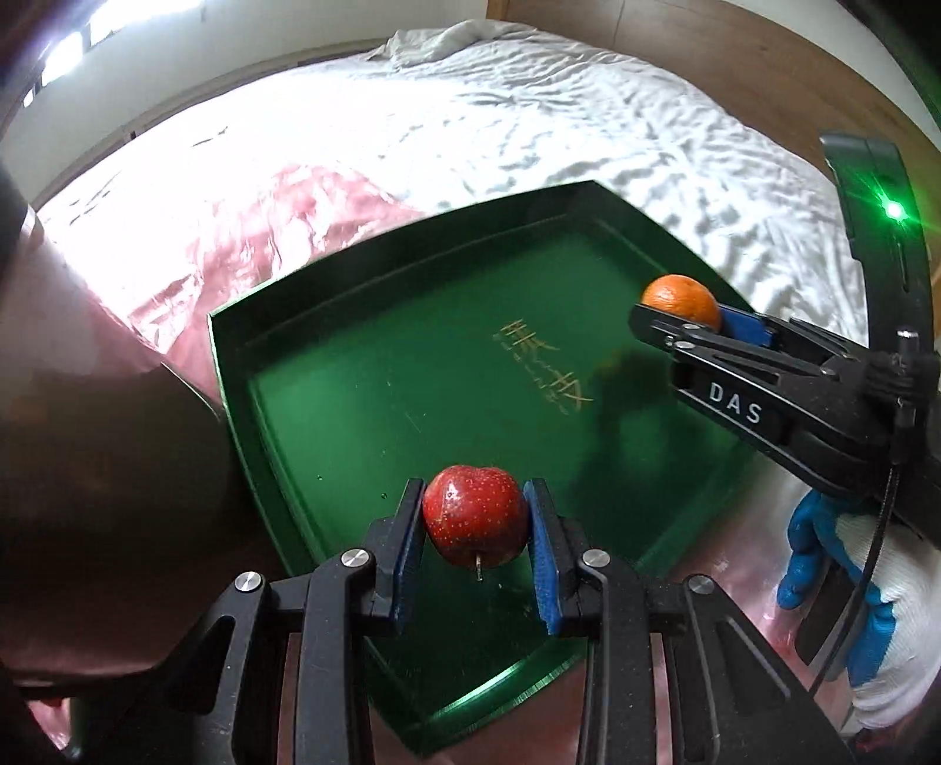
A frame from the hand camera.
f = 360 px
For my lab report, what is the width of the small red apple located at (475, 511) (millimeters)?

Probably around 29 millimeters.

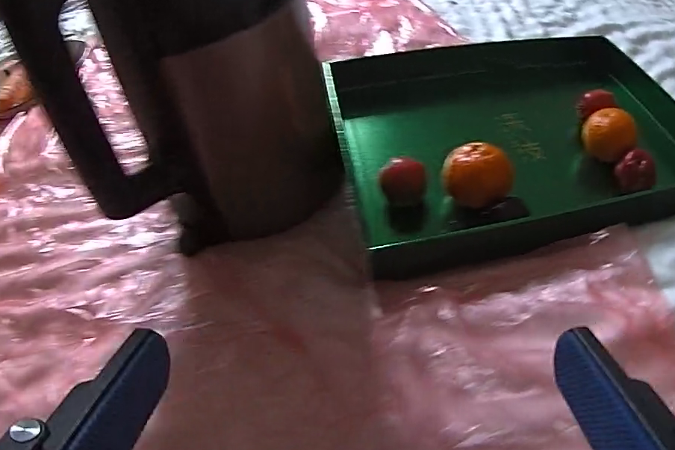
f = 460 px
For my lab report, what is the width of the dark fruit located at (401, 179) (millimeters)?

Probably around 32 millimeters.

